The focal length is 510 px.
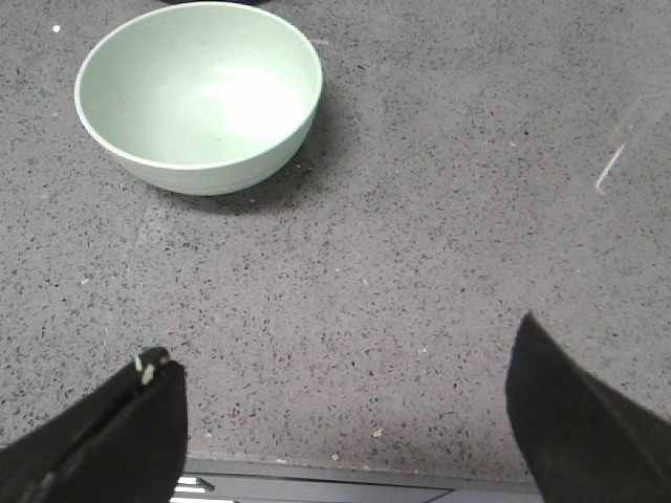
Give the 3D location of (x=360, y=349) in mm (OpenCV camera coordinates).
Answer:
(14, 56, 264)

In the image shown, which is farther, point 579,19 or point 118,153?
point 579,19

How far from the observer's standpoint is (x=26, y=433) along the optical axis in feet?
0.792

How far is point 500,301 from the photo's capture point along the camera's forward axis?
0.280 meters

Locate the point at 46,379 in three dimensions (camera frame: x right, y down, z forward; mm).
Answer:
(-139, 68, 254)

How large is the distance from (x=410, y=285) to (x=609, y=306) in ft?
0.349

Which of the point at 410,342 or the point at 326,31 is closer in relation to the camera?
the point at 410,342

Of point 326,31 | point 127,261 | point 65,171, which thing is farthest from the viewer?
point 326,31

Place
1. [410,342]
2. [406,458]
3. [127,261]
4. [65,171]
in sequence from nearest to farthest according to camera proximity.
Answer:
[406,458] < [410,342] < [127,261] < [65,171]

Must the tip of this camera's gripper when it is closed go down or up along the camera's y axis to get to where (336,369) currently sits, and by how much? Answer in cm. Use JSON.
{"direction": "down", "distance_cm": 3.3}

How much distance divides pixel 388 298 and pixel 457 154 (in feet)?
0.370

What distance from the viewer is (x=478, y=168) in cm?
32.7

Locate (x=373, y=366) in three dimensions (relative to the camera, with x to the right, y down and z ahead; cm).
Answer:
(2.1, 6.4, 26.0)

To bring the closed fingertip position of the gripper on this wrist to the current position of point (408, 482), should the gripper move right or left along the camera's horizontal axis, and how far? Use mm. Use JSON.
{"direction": "right", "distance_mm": 31}

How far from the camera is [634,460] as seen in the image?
2.72 inches

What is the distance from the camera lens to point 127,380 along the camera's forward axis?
0.096m

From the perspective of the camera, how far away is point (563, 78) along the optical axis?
0.371 meters

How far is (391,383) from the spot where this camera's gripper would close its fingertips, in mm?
147

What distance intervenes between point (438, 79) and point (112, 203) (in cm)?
23.4

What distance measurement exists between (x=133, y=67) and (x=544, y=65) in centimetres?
28.2

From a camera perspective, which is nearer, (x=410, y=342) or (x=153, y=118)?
(x=410, y=342)

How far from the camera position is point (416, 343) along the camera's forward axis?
0.267m

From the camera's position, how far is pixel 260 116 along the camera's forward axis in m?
0.345

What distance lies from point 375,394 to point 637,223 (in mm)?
188

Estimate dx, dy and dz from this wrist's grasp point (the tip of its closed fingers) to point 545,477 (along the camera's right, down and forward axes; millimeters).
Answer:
(37, 13, -19)

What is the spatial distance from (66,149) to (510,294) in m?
0.283

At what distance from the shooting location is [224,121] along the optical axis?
34.4 centimetres
